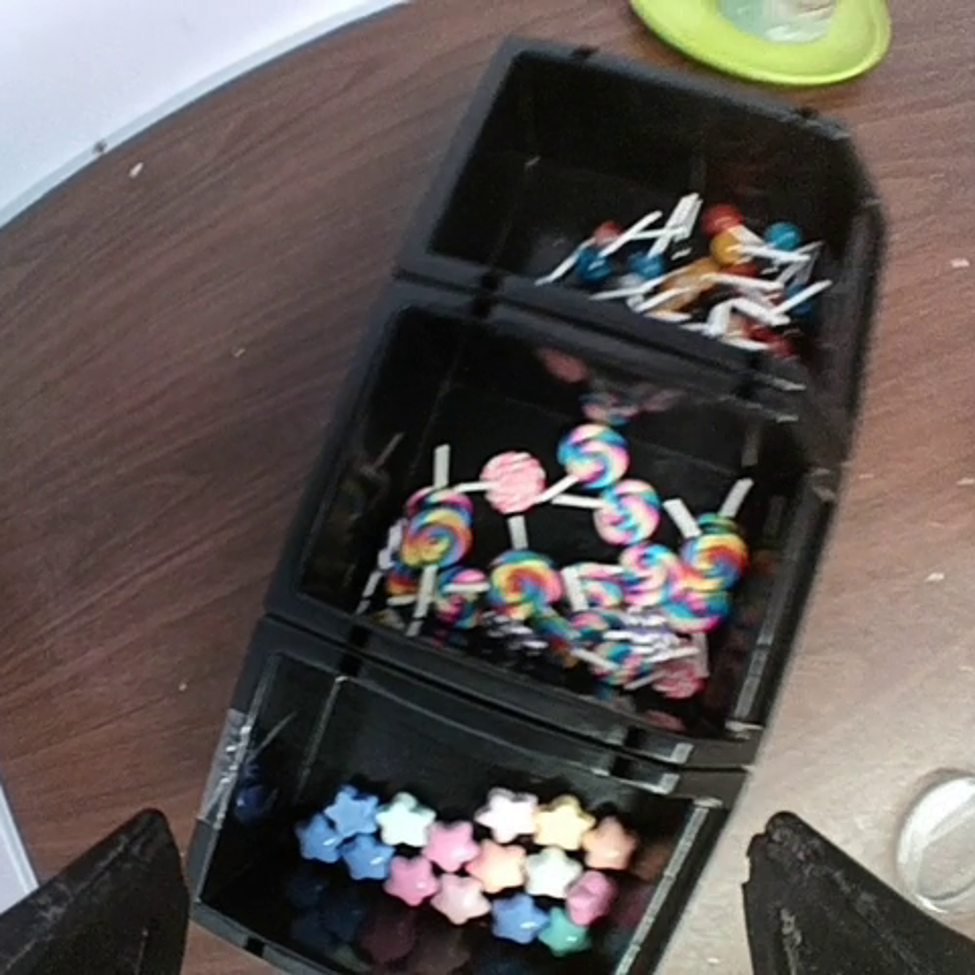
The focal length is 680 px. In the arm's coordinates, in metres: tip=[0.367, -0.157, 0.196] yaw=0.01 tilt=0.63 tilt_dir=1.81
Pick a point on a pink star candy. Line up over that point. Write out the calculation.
Pink star candy: at (462, 898)
Spot straight below the gripper: (521, 749)
Error right in the picture: about -0.029 m
Error up in the picture: about -0.077 m
Picture right, in the arm's axes = (cos(yaw), sin(yaw)) = (cos(0.01), sin(0.01)) = (1.000, 0.010)
Picture up, in the arm's axes = (-sin(yaw), cos(yaw)) = (-0.010, 1.000)
Move = error right * picture right + error up * picture up = -0.029 * (1.000, 0.010) + (-0.077) * (-0.010, 1.000) = (-0.028, -0.077) m
New position = tip + move = (0.367, -0.157) + (-0.028, -0.077) = (0.339, -0.234) m
Length of the move = sqrt((-0.028)^2 + (-0.077)^2) = 0.082 m
Lined up to begin with (within 0.02 m)? 0.082 >= 0.02, so no
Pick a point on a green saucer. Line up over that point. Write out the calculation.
Green saucer: at (691, 25)
Spot straight below the gripper: (521, 749)
Error right in the picture: about 0.099 m
Error up in the picture: about 0.352 m
Picture right, in the arm's axes = (cos(yaw), sin(yaw)) = (cos(0.01), sin(0.01)) = (1.000, 0.010)
Picture up, in the arm's axes = (-sin(yaw), cos(yaw)) = (-0.010, 1.000)
Move = error right * picture right + error up * picture up = 0.099 * (1.000, 0.010) + 0.352 * (-0.010, 1.000) = (0.095, 0.353) m
New position = tip + move = (0.367, -0.157) + (0.095, 0.353) = (0.462, 0.196) m
Length of the move = sqrt(0.095^2 + 0.353^2) = 0.366 m
Lined up to begin with (within 0.02 m)? 0.366 >= 0.02, so no
